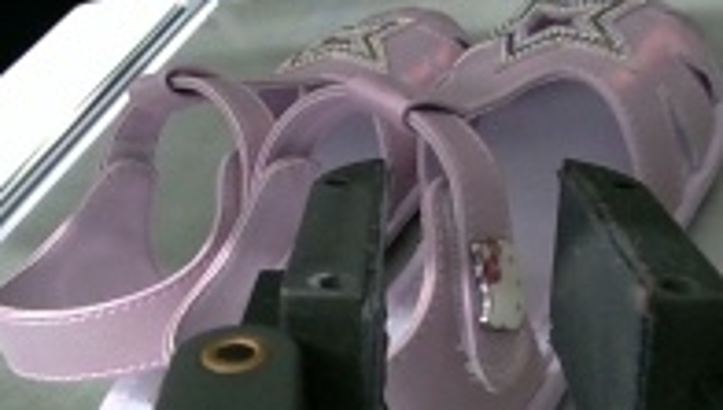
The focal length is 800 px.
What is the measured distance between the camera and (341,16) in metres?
0.350

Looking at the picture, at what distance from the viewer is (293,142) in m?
0.175

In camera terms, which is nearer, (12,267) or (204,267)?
(204,267)

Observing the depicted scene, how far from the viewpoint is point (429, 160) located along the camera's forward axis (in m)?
0.145

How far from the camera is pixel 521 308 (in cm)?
13.9

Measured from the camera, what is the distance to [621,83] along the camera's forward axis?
6.91 inches

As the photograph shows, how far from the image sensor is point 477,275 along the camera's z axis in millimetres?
134

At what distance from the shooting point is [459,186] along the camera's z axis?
0.138m

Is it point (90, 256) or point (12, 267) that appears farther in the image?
point (12, 267)

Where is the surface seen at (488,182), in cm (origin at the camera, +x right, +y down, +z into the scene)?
(2.3, -0.4, 14.3)

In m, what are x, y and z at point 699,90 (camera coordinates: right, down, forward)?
(0.081, -0.027, 0.188)

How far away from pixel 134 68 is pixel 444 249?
0.326 m

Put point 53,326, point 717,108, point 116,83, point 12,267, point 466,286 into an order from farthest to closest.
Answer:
point 116,83 > point 12,267 > point 717,108 > point 53,326 > point 466,286

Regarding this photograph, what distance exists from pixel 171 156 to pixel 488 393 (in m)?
0.232

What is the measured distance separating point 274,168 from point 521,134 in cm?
8.6

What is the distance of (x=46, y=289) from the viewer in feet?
0.626

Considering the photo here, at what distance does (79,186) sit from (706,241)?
274 mm
